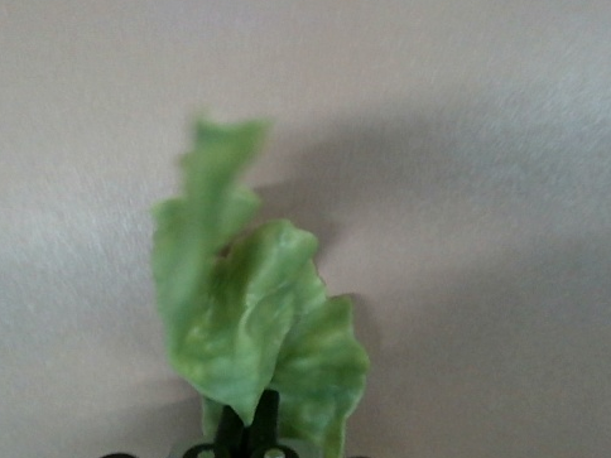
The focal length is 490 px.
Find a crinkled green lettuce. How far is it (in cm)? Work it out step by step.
Location: (251, 322)
Endpoints: (166, 339), (315, 269)
Size in pixels = sqrt((315 - 166)**2 + (339 - 269)**2) = 165 px
Real size ~ 4.7 cm
Distance = focal length * real size / size in pixels = 490 * 4.7 / 165 = 14.0 cm
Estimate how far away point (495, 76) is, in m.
0.149
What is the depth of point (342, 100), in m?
0.150
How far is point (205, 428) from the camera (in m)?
0.151
